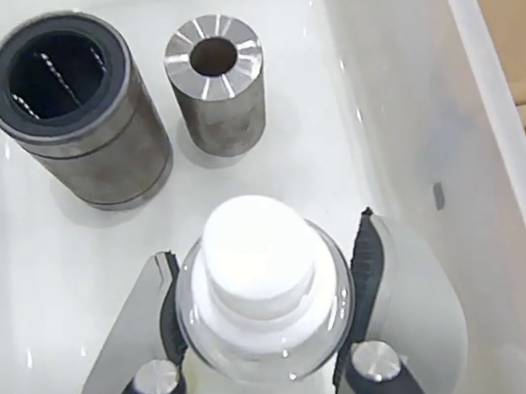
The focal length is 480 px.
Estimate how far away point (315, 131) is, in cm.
23.2
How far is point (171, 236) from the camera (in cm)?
22.0
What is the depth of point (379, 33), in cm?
19.6
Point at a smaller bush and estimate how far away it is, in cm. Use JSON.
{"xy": [217, 86], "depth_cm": 18.0}
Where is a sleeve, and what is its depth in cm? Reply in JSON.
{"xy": [78, 113], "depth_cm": 15.7}
